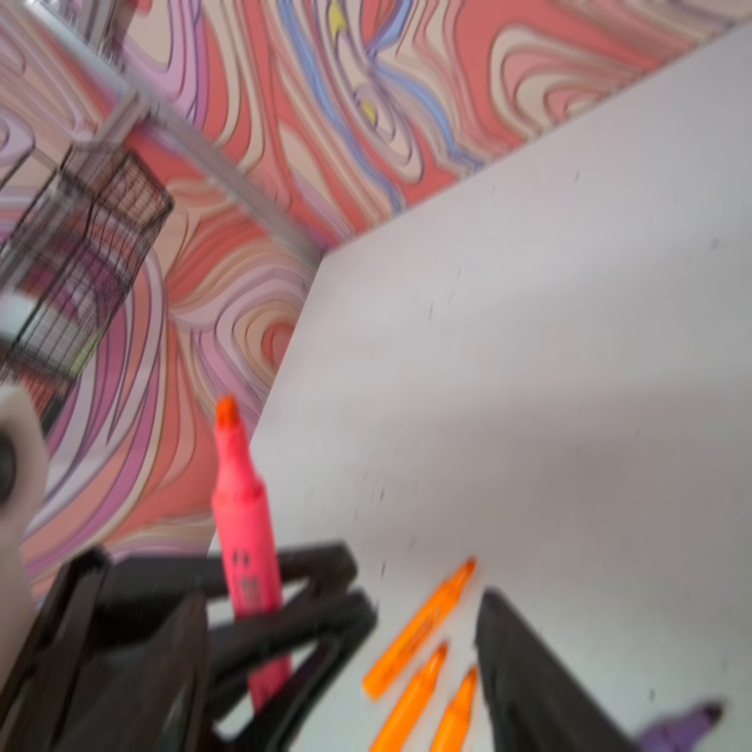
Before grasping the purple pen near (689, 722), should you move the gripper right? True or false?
True.
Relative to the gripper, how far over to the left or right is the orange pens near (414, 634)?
5.9 cm right.
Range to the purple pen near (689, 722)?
18.8 cm.
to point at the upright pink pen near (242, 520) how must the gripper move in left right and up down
2.3 cm left, then 0.5 cm up.
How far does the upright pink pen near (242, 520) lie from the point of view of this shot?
11.1 cm.
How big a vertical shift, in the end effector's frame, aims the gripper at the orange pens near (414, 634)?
20.0 cm down.
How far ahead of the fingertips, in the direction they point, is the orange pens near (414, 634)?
12.6 cm.
